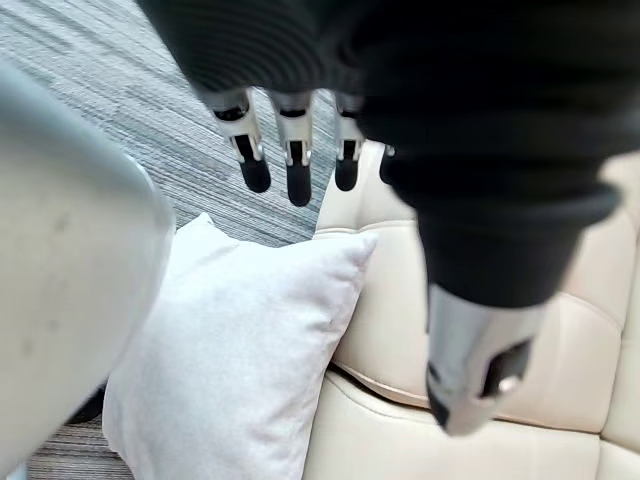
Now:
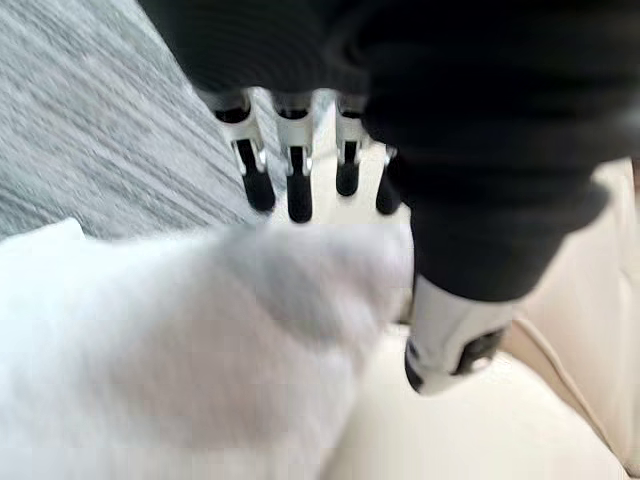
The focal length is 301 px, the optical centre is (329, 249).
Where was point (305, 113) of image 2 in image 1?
on the gripper
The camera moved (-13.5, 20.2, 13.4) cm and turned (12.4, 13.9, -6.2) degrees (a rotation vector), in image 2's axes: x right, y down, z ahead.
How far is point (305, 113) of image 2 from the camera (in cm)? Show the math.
In image 1: it moves with the camera, so can't triangulate
Depth: about 9.8 cm
